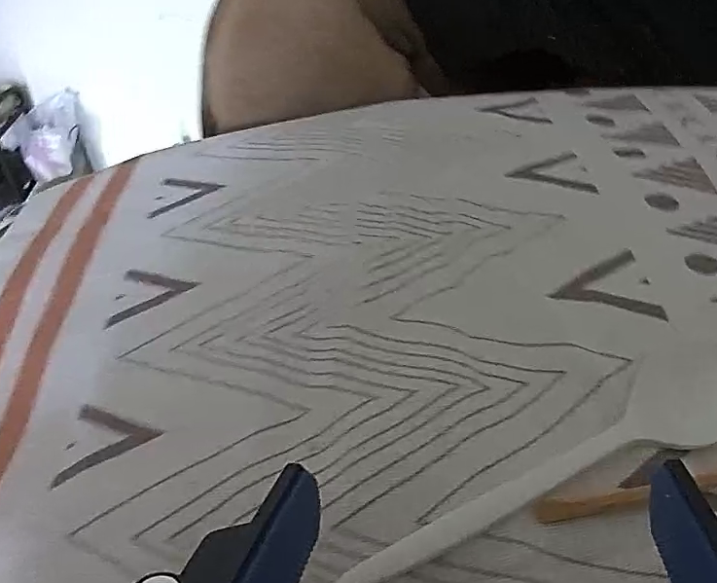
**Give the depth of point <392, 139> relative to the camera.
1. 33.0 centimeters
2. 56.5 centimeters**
1. 33.0 centimeters

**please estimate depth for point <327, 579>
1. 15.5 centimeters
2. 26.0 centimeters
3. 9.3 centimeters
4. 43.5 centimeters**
1. 15.5 centimeters

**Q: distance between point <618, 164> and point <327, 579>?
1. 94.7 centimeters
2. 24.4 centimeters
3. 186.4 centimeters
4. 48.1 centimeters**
2. 24.4 centimeters

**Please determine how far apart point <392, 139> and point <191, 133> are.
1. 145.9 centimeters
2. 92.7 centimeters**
1. 145.9 centimeters

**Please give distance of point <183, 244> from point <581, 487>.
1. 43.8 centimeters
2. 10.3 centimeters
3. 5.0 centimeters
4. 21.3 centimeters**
4. 21.3 centimeters

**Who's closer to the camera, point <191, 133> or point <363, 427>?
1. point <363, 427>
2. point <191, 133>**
1. point <363, 427>

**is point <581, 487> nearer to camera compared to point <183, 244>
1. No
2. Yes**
2. Yes

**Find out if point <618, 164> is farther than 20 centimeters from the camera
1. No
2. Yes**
2. Yes

